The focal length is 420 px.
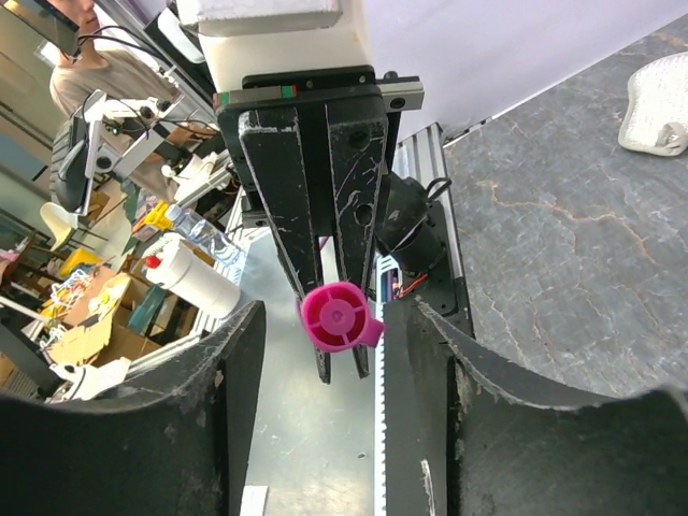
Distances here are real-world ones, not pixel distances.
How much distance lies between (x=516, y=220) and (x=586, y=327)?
0.553 ft

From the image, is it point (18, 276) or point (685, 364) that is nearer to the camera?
point (685, 364)

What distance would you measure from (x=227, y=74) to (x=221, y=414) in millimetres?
116

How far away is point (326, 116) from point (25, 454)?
0.135 meters

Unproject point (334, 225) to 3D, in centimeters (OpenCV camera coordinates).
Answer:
(-0.3, -1.5, 19.0)

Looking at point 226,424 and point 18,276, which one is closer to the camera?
point 226,424

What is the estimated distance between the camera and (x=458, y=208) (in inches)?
23.58

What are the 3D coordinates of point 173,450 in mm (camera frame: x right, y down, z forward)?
(-27, 30, 66)

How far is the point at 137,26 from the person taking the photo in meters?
0.678

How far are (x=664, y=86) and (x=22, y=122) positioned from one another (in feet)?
15.325

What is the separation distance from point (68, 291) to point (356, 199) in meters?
3.968

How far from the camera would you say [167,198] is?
1.473 m

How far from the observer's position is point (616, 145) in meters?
0.492

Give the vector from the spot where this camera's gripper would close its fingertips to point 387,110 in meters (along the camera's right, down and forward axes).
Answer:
(0.020, -0.075, 0.012)

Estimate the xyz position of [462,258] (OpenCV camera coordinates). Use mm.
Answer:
(155, 0, 542)

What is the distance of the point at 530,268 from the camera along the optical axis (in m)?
0.470

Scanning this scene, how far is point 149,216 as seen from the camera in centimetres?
396.3

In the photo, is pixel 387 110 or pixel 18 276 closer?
pixel 387 110

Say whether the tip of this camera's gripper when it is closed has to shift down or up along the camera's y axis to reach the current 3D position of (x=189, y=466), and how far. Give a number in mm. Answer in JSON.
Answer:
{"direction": "down", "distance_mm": 18}

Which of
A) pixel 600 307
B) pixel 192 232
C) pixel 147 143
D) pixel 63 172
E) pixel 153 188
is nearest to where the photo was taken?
pixel 600 307

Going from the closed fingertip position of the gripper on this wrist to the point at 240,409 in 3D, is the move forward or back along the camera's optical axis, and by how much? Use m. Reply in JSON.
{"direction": "back", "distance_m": 0.040}

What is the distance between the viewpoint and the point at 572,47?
648 mm

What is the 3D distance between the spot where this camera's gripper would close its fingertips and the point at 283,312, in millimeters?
581

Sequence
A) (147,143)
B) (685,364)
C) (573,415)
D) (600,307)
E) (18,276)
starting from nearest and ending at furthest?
(573,415) → (685,364) → (600,307) → (147,143) → (18,276)

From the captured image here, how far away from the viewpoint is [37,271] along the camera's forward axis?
434.8 centimetres

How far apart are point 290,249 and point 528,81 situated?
2.224 feet

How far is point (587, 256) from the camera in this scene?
0.435m
